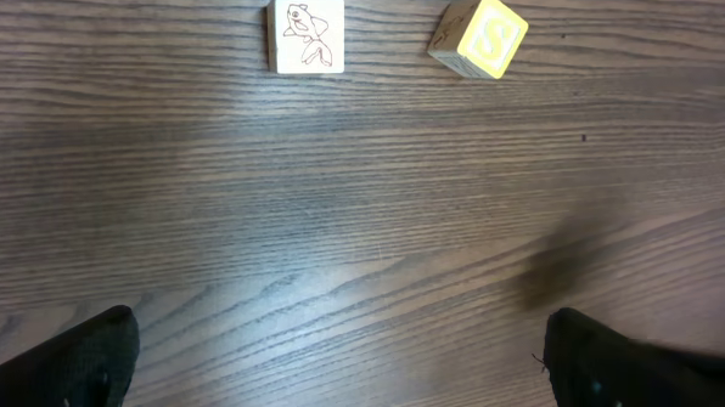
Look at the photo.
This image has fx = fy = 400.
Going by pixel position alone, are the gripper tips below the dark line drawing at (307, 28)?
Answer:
Yes
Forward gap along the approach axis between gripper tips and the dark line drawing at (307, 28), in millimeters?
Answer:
105 mm
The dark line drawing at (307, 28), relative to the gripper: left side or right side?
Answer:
Left
